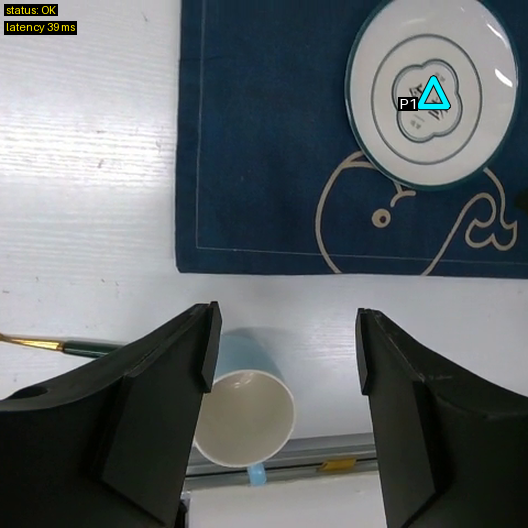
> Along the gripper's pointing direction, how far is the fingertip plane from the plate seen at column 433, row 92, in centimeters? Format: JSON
{"answer_cm": 30.9}
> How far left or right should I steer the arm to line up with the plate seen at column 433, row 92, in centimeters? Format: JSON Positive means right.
{"right_cm": 12.8}
